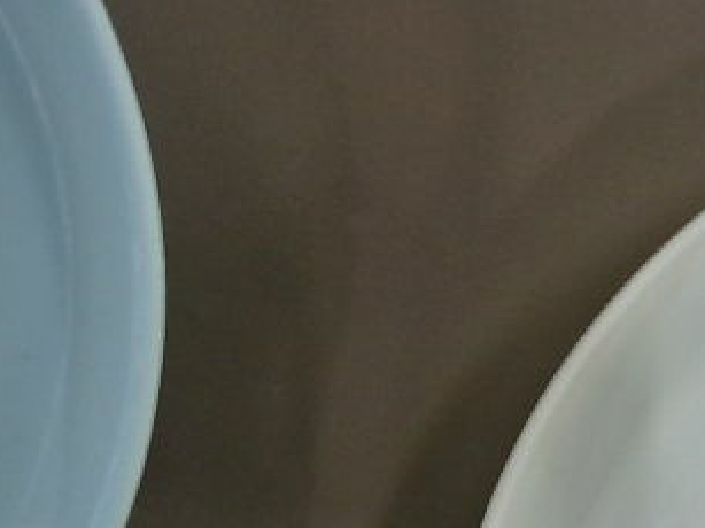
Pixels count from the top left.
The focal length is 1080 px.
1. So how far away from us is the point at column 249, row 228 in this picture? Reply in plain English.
15.4 centimeters.
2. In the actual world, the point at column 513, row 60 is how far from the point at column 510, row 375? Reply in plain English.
About 4.6 centimeters.
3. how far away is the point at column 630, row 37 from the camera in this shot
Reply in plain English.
It's 15.7 centimeters away.
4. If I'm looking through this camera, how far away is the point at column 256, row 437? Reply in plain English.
Roughly 15.7 centimeters.
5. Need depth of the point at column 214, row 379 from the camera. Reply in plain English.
Close to 15.6 centimeters.
